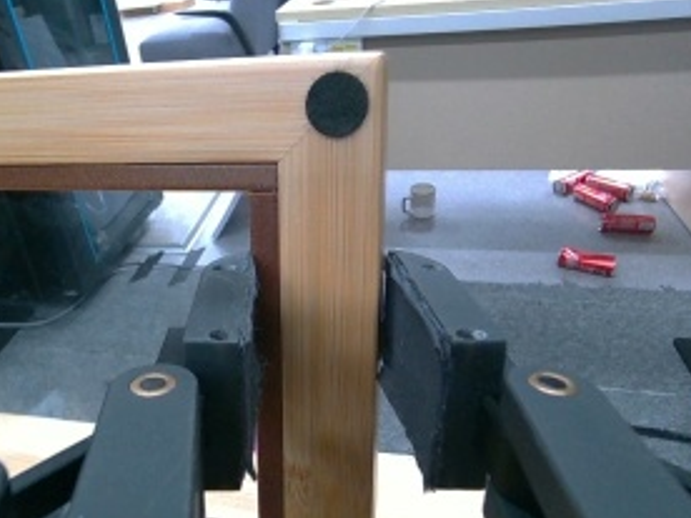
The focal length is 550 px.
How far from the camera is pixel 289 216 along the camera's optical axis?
0.092 m

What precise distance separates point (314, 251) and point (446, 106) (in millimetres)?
1329

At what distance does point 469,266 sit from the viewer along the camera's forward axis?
65.17 inches

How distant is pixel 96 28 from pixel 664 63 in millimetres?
1601

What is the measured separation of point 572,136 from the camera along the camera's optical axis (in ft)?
4.506

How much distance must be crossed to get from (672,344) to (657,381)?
0.454ft

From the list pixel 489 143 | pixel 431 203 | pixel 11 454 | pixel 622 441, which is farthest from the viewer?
pixel 431 203

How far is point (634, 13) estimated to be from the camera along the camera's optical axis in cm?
118.2

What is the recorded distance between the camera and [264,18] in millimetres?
2844

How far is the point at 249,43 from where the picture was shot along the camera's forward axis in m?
2.901

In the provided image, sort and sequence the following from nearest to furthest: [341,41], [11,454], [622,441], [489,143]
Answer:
[622,441] → [11,454] → [341,41] → [489,143]

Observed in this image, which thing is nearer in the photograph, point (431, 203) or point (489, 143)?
point (489, 143)

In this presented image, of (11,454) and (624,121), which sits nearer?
(11,454)

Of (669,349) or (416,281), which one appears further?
(669,349)

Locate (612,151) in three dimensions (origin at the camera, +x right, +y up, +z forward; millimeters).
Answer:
(630, 257, 1389)

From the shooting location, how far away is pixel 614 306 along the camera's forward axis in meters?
1.477

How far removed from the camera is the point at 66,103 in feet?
0.299

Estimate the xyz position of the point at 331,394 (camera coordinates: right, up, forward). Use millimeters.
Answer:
(-3, -25, 100)

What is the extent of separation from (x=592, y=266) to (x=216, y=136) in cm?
165.8

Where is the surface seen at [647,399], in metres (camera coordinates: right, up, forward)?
(0.629, -0.297, 1.227)

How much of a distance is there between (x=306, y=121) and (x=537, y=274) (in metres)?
1.616

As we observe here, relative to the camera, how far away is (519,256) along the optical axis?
168.3cm

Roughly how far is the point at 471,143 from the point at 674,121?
0.438 meters
